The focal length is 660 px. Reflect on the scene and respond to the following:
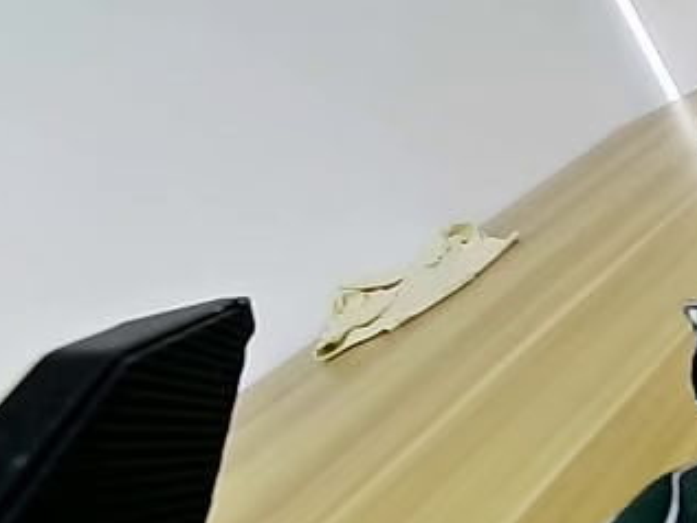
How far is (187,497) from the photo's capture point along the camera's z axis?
84mm

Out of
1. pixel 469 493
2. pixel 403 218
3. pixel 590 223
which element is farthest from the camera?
pixel 403 218

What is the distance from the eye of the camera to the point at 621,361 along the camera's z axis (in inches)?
12.69

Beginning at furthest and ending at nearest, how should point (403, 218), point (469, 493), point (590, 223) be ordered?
point (403, 218)
point (590, 223)
point (469, 493)

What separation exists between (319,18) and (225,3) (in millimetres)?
105

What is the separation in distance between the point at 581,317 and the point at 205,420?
0.352 m

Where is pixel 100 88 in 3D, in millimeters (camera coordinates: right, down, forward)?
(-239, -170, 696)

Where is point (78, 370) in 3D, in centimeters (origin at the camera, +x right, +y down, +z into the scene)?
(-2.6, 1.1, 7.2)

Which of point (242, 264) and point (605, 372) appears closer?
point (605, 372)

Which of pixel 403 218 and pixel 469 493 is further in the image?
pixel 403 218

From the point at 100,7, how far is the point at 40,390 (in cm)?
71.3

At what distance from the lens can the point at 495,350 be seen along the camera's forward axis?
17.29 inches

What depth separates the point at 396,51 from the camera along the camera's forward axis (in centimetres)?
81.3

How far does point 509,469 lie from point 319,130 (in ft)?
1.803

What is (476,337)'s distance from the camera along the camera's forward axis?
0.486 metres

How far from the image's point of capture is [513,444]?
0.310m

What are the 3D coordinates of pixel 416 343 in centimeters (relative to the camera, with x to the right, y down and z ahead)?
(5.8, 7.0, 56.0)

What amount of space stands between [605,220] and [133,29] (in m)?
0.506

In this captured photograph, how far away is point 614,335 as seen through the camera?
35.3 cm

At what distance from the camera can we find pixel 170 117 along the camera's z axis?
720 millimetres

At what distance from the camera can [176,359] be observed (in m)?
0.082

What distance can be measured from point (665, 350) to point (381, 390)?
0.240 metres

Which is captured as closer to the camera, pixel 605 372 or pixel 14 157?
pixel 605 372
